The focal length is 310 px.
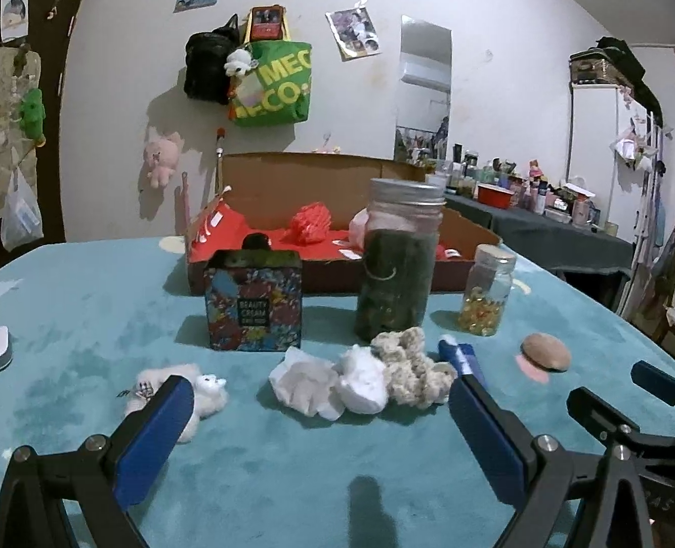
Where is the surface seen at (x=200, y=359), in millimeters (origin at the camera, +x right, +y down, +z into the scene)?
(-98, 61, 201)

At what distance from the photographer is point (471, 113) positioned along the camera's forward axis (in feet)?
4.607

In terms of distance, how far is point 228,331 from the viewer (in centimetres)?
21.2

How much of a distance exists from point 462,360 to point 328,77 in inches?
55.92

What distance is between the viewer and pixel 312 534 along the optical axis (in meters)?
0.097

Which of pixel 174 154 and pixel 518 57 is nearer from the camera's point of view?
pixel 174 154

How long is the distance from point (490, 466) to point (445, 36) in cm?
182.8

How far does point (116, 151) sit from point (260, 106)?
0.770 meters

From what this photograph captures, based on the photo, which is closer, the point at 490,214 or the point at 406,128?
the point at 490,214

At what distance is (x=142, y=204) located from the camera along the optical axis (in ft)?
4.172

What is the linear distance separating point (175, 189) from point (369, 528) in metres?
1.504

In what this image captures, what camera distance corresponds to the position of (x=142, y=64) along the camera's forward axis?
100.9cm

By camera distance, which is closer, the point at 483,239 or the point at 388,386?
the point at 388,386

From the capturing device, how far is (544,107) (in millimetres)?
1441

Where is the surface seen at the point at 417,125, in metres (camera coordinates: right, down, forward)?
(0.403, -0.743, 1.389)

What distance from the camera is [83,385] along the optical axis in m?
0.149

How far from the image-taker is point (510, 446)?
6.4 centimetres
